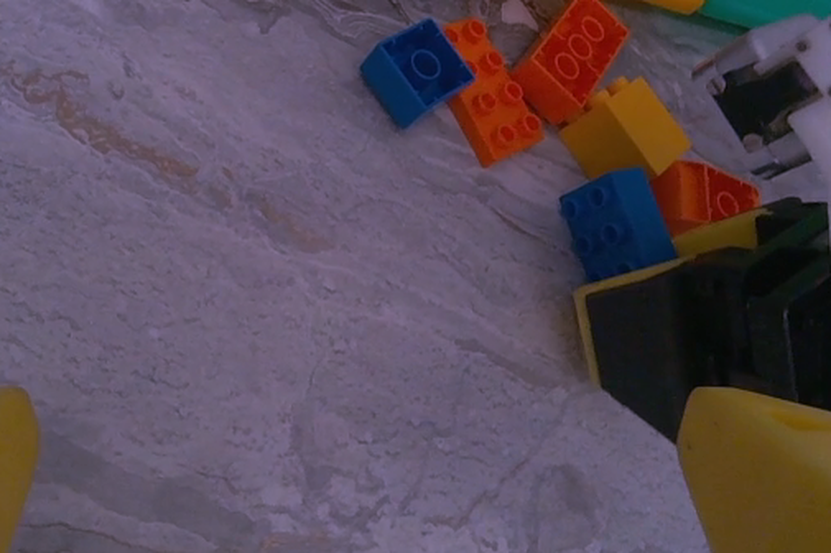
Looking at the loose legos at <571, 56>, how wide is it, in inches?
1.3
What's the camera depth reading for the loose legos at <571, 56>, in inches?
11.5
